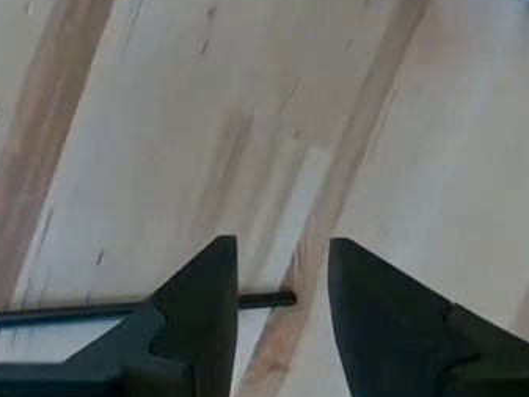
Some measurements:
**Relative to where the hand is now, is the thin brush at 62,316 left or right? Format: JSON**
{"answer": "left"}

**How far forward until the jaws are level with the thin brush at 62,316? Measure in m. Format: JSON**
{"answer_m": 0.052}

